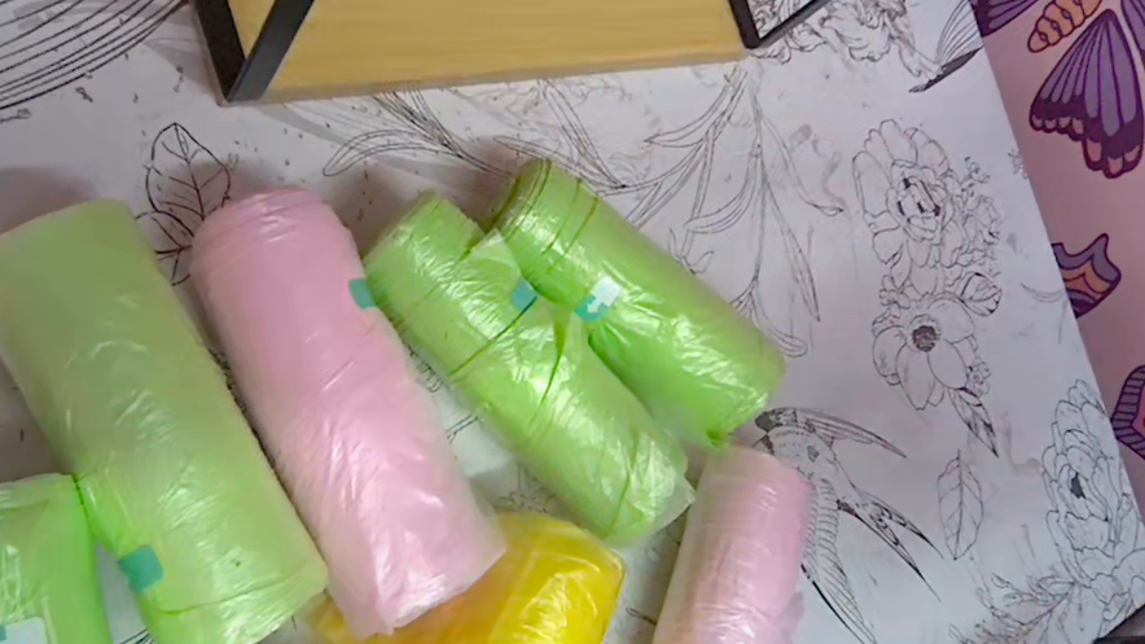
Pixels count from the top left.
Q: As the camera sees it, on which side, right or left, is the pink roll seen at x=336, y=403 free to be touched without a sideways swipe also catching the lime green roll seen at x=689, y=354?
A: left
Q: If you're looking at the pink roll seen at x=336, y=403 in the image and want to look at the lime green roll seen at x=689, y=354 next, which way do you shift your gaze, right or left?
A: right
